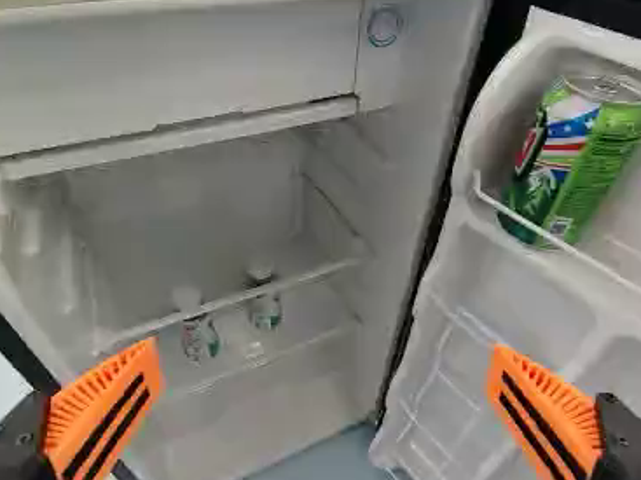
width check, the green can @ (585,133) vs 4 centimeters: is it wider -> Yes.
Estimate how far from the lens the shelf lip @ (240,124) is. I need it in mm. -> 416 millimeters.
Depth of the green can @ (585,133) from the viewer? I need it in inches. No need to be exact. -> 10 inches.
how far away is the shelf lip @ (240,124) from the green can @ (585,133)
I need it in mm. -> 300 millimeters.
